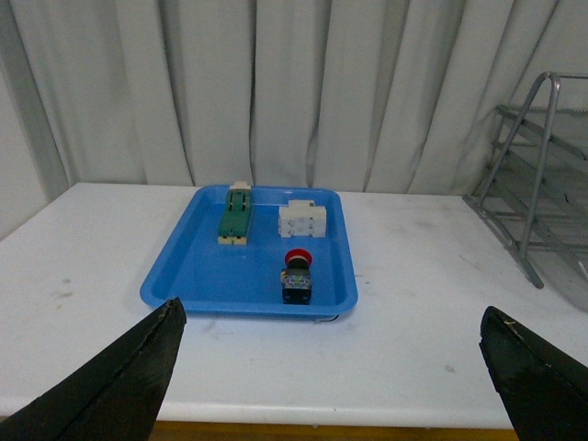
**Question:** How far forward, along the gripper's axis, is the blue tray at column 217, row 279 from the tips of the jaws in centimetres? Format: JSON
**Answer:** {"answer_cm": 32.4}

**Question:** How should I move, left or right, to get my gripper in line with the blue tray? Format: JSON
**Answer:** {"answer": "left"}

